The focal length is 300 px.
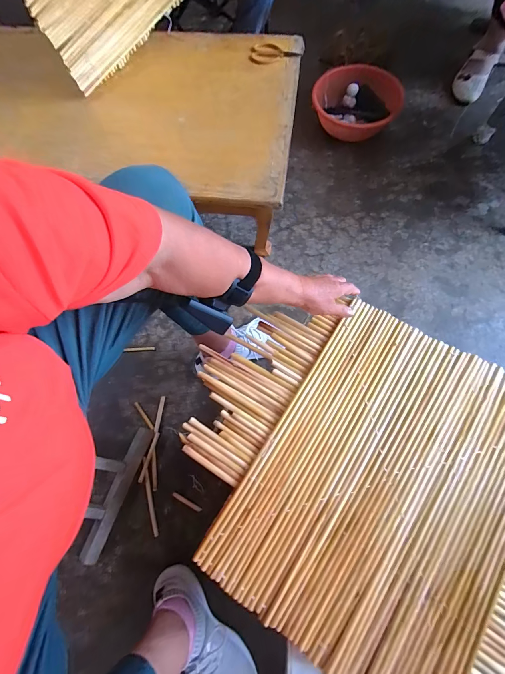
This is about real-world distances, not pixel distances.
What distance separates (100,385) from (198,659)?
58.5 centimetres

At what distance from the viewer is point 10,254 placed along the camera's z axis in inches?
6.81

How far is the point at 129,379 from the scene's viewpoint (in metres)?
0.78

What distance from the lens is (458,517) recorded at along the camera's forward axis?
0.41 m

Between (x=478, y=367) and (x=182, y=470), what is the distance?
619 millimetres

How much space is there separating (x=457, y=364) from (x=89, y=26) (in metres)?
1.04

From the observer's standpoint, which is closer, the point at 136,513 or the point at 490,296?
the point at 136,513

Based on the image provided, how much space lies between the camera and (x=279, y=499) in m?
0.44

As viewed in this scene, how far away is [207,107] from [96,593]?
1.14m

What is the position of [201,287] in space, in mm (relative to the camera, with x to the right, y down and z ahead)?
(-58, -56, 344)

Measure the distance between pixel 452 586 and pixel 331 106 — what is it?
127.3 cm

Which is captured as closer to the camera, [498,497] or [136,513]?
[498,497]

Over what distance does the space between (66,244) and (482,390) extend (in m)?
0.57

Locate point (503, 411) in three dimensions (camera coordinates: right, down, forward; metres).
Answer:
(0.382, 0.113, 0.461)

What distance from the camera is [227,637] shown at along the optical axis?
55.0cm

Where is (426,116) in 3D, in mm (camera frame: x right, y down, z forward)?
(584, -741, 1016)

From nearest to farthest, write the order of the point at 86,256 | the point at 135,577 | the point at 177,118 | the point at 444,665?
the point at 86,256, the point at 444,665, the point at 135,577, the point at 177,118

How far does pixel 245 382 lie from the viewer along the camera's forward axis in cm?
50.7

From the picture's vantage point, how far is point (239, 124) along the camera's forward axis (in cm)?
71.7

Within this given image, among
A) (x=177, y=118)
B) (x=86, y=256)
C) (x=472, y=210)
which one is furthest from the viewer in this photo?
(x=472, y=210)

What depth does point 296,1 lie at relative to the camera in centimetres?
128.3

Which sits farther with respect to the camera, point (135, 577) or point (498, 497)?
point (135, 577)

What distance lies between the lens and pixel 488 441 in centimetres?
44.6
